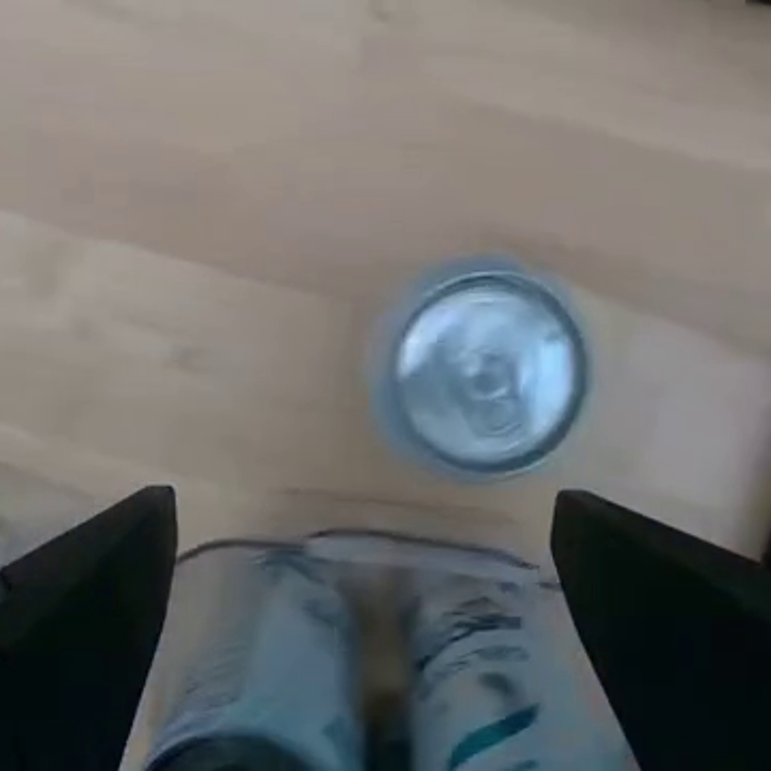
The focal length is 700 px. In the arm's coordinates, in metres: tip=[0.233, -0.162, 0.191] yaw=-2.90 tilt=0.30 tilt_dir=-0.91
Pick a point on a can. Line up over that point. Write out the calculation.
Can: pixel (478, 356)
Where the gripper would land: (382, 429)
Gap right in the image ≈ 0.025 m
Gap up in the image ≈ 0.021 m
Image right, in the arm's axes = (cos(yaw), sin(yaw)) = (cos(-2.90), sin(-2.90)) = (-0.971, -0.239)
Image up, in the arm's axes = (-sin(yaw), cos(yaw)) = (0.239, -0.971)
Move = gap right · image right + gap up · image up = 0.025 · (-0.971, -0.239) + 0.021 · (0.239, -0.971) = (-0.019, -0.026) m
Target = tip + move = (0.233, -0.162) + (-0.019, -0.026) = (0.214, -0.188) m
Length of the move = √((-0.019)² + (-0.026)²) = 0.032 m
Lined up before the move (within 0.02 m)? 0.032 ≥ 0.02, so no
